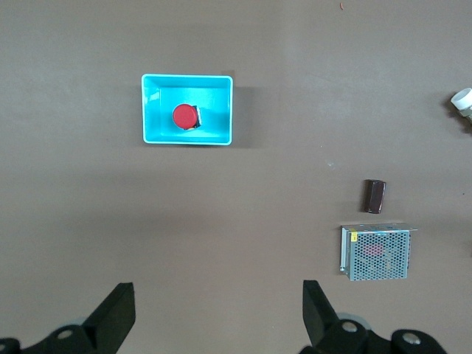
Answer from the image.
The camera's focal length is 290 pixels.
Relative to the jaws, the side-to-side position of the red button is 7.3 centimeters left.
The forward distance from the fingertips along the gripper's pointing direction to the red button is 30.4 centimeters.
